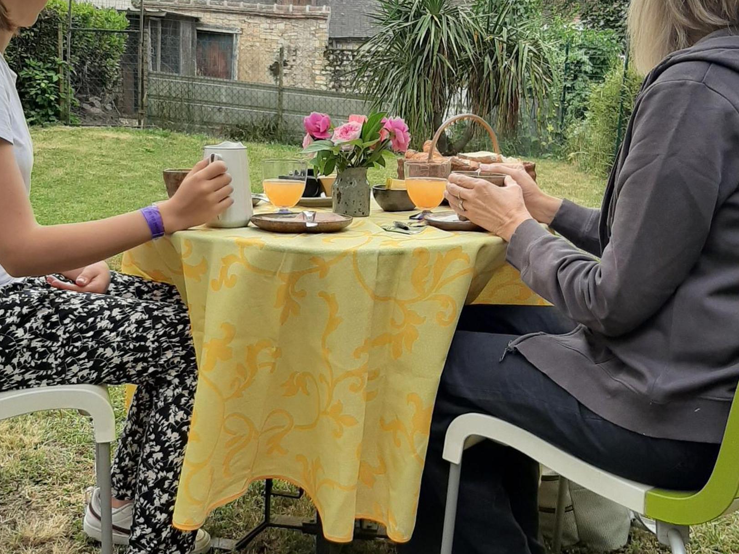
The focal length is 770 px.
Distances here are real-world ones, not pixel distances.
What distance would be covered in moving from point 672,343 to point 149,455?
1114mm

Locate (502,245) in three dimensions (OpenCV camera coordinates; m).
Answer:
(0.28, -0.07, 1.63)

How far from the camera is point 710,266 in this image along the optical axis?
1.23 m

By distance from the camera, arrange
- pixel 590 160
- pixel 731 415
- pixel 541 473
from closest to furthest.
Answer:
1. pixel 731 415
2. pixel 541 473
3. pixel 590 160

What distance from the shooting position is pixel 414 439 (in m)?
1.56

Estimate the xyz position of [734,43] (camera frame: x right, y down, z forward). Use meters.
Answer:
(0.60, -0.38, 1.24)

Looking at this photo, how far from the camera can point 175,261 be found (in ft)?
5.92

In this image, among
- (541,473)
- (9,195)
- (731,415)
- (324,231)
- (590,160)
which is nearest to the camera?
(731,415)

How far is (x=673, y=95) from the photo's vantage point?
1.19 meters

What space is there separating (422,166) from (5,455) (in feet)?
5.70

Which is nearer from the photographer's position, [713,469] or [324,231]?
[713,469]

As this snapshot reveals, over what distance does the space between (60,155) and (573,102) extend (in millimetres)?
7946

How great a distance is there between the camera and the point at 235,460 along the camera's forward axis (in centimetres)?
164

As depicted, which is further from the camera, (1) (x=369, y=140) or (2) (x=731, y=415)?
(1) (x=369, y=140)

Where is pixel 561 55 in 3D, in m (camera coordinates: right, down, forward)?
(3.16, -3.63, 12.51)

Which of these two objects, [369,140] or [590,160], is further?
[590,160]

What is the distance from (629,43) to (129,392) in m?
1.88

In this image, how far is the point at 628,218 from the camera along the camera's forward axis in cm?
122

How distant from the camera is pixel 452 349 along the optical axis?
1601mm

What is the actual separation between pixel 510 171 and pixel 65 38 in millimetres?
12236

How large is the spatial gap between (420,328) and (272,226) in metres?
0.38

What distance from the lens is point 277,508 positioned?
2.33 metres

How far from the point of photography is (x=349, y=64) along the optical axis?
16851 millimetres
